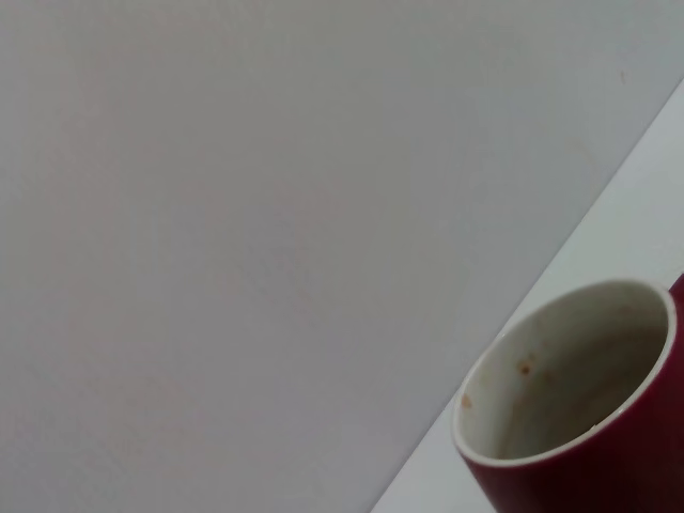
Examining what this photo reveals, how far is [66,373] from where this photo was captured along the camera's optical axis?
33.4 cm

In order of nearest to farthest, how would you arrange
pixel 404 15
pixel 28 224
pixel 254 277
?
pixel 28 224 → pixel 254 277 → pixel 404 15

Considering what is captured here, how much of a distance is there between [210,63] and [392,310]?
19.1cm

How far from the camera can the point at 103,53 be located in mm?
356

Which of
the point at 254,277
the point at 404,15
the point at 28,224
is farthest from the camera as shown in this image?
the point at 404,15

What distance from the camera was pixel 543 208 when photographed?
493mm

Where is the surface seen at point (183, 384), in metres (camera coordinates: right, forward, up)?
(-0.084, 0.361, -0.069)

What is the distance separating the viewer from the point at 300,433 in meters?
0.388

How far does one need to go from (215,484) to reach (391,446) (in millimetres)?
115

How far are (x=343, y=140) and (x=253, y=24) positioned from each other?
0.088 metres

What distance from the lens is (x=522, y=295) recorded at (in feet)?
1.576

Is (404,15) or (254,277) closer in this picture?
(254,277)

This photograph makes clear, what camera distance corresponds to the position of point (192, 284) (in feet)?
1.210

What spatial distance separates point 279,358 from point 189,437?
67mm

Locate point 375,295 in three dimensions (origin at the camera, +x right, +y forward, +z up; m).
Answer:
(0.027, 0.423, -0.024)

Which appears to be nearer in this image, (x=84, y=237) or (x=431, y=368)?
(x=84, y=237)

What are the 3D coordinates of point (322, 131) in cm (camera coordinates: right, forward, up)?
(-0.8, 41.3, 8.1)

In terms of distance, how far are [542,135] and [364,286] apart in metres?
0.194

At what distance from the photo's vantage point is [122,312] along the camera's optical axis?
350 mm

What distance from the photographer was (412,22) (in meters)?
0.446

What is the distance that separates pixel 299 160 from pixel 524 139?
185 mm

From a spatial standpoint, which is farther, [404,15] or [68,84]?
[404,15]

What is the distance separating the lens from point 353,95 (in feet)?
1.387
